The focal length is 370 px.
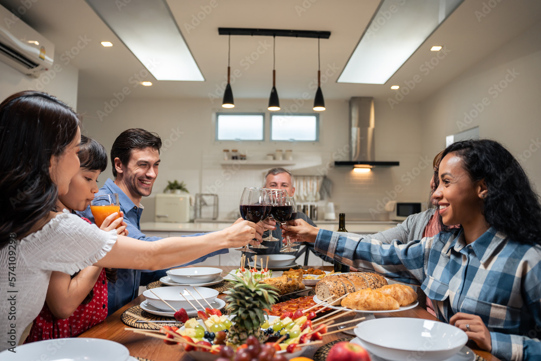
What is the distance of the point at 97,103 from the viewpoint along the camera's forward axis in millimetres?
6016

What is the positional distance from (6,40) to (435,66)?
4.34 meters

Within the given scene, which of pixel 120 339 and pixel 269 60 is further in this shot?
pixel 269 60

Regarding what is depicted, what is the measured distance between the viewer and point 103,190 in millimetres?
1905

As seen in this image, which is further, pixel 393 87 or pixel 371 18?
pixel 393 87

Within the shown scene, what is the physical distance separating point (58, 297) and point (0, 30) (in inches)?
107

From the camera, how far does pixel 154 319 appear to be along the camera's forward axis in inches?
46.6

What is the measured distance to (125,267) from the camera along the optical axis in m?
1.12

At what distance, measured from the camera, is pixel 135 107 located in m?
6.02

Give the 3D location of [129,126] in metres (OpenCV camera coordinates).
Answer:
(-2.31, -0.87, 6.08)

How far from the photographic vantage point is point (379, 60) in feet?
14.2

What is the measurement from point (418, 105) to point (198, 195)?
12.8 feet

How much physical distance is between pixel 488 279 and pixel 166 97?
5605 mm

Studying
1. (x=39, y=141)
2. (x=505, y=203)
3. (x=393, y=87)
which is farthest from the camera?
(x=393, y=87)

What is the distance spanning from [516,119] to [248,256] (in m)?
3.00

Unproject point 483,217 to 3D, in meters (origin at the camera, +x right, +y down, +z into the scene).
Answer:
(0.69, 0.12, 1.20)

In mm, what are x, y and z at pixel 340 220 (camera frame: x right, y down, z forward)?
(413, 238, 2211)

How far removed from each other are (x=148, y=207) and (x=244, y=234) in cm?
492

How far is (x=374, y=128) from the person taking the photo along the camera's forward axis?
588 cm

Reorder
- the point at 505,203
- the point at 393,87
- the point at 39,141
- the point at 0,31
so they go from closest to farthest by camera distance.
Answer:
the point at 39,141
the point at 505,203
the point at 0,31
the point at 393,87

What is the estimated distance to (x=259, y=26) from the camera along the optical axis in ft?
11.7

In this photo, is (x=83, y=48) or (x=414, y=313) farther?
(x=83, y=48)

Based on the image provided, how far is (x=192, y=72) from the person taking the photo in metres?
4.76
